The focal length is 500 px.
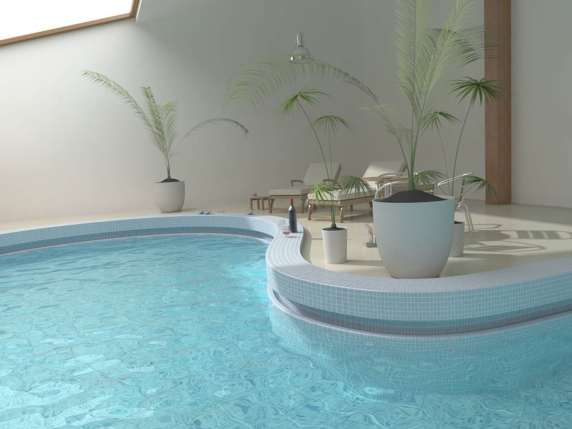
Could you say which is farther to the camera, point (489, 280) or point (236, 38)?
point (236, 38)

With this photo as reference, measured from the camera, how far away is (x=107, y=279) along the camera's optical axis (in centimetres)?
579

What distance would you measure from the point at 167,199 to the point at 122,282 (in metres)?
4.97

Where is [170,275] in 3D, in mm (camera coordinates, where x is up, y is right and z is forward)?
(-714, -1347, 5783)

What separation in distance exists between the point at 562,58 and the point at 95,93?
896 cm

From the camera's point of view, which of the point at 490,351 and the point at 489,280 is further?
the point at 489,280

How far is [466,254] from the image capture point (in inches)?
191

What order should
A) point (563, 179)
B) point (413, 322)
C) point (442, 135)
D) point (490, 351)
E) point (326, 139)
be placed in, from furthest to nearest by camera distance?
point (326, 139), point (442, 135), point (563, 179), point (413, 322), point (490, 351)

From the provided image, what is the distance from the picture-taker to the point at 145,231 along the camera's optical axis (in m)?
9.14

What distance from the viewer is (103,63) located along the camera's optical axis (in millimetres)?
10787

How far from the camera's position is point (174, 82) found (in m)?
11.4

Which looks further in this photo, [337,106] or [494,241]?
[337,106]

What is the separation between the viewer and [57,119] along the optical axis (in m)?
10.6

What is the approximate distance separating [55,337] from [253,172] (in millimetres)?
8611

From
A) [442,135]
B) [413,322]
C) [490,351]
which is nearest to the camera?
[490,351]

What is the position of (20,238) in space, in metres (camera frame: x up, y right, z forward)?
(-0.40, -4.33, 8.08)

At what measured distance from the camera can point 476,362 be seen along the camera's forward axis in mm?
3019

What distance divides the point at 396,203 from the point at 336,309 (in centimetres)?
94

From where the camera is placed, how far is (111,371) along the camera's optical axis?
3184mm

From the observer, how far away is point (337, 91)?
1279 centimetres

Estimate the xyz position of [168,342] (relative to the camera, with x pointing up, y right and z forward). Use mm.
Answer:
(-939, -865, 3644)

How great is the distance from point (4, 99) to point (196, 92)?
3978 millimetres

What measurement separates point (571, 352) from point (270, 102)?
10.0 meters
